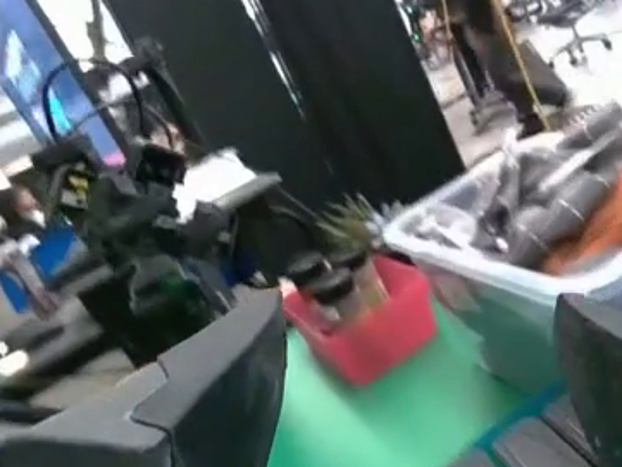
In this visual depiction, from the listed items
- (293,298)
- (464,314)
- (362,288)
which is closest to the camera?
(464,314)

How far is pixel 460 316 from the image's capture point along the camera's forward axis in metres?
0.457

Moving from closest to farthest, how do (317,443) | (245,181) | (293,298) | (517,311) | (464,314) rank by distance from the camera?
(517,311) < (464,314) < (317,443) < (293,298) < (245,181)

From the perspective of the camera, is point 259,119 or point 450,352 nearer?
point 450,352

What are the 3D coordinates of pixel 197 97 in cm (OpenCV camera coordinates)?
(-35.0, -42.8, 178.0)

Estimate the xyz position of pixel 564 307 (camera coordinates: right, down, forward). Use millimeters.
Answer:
(46, 14, 97)

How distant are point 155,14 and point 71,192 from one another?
1372 mm

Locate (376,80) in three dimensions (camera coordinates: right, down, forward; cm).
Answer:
(22.5, -52.1, 186.5)

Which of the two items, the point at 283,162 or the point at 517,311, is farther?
the point at 283,162

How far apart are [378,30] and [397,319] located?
1452 mm

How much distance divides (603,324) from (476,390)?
0.419 m

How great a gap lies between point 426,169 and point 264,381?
1.904m

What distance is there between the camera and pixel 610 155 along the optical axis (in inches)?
14.87

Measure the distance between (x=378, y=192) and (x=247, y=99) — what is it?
0.568m

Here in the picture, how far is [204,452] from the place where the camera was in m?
0.071

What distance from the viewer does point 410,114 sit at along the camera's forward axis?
188.1cm

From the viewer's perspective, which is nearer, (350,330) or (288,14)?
(350,330)

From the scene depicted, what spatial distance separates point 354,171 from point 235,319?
6.401 ft

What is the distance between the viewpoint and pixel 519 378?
0.424 metres

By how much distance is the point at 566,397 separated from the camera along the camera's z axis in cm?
29.2

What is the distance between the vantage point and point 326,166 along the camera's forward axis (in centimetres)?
199.0

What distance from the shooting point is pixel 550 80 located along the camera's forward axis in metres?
3.000

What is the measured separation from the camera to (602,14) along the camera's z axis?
4021 mm
